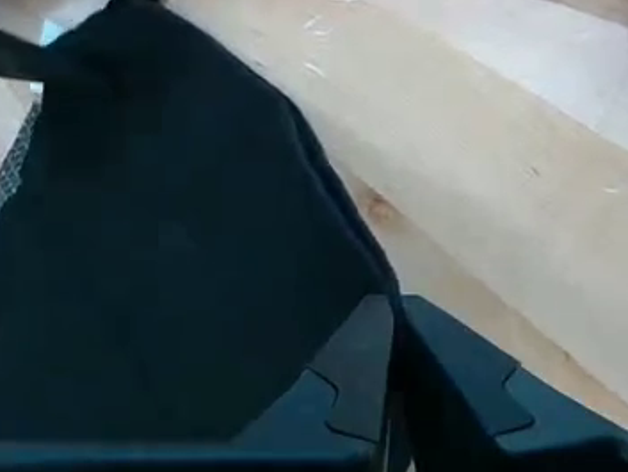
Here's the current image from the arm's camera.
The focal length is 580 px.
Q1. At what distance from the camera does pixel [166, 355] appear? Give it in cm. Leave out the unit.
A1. 21.2

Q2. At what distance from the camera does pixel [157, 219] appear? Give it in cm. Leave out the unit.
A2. 22.4

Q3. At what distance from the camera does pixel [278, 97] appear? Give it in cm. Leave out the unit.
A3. 19.8

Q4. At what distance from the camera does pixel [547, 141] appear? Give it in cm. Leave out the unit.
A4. 14.5

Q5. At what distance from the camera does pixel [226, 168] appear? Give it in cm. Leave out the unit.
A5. 20.6

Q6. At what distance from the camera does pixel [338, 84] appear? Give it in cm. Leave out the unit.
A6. 18.6

